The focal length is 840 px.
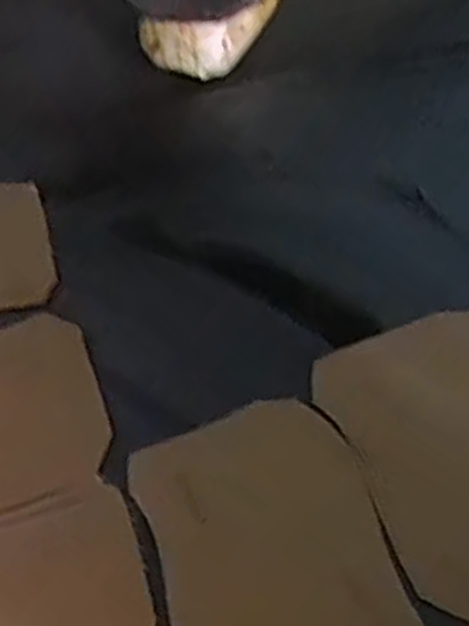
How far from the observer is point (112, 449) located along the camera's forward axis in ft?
2.30

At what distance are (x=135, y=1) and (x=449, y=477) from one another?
24.79 inches

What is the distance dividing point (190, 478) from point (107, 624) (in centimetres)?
14.0

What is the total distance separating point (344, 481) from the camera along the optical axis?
612 millimetres

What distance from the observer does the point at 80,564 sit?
2.168ft

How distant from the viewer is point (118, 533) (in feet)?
2.20

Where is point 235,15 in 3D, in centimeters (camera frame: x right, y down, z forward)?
(0.1, -30.2, 95.2)

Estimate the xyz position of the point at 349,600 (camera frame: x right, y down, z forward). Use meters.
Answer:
(0.083, 0.207, 0.583)

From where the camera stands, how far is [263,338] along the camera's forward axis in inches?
33.15

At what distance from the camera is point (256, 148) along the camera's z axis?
1.09 meters

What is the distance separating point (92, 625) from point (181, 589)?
9.3 cm

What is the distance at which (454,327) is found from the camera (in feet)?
2.17

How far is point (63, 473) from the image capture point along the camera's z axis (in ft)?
2.22

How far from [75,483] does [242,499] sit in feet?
0.48

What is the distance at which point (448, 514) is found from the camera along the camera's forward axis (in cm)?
70.8

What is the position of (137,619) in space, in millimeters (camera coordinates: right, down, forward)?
(-79, 246, 650)

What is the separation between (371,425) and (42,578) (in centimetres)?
30.0
